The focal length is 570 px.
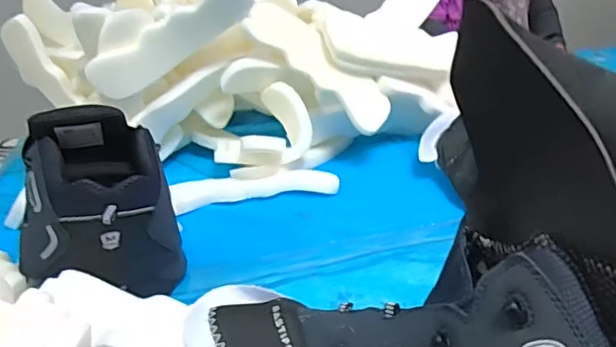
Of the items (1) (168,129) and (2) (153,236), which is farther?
(1) (168,129)

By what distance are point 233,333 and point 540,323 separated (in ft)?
0.623

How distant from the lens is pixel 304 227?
0.786 m

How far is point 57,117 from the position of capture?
57.9 centimetres

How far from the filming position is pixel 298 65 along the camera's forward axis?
87.0 centimetres

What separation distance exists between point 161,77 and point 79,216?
0.403m

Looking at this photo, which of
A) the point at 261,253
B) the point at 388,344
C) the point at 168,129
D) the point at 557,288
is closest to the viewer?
the point at 557,288

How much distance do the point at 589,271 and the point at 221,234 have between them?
57.9cm

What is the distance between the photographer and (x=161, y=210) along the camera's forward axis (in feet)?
1.964

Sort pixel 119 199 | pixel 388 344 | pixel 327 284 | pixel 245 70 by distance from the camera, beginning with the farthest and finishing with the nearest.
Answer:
pixel 245 70, pixel 327 284, pixel 119 199, pixel 388 344

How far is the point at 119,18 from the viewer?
80.3 centimetres

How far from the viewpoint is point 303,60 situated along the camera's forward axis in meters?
0.871

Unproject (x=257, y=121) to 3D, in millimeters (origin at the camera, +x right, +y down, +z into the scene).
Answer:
(-102, -106, 1156)

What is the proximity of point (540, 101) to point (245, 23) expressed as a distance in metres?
0.641

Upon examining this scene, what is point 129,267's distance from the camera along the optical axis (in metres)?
0.574

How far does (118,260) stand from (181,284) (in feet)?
0.465

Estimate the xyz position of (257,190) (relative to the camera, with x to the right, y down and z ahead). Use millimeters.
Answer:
(-75, 24, 850)

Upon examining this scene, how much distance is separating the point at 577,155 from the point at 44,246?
1.623ft

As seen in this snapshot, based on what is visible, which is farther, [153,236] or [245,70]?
[245,70]

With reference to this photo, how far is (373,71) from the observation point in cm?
89.4

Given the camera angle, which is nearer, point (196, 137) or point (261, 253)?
point (261, 253)

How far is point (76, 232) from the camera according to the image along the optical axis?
1.777 ft

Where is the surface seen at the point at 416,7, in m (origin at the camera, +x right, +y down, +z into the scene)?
(0.187, -0.288, 0.989)
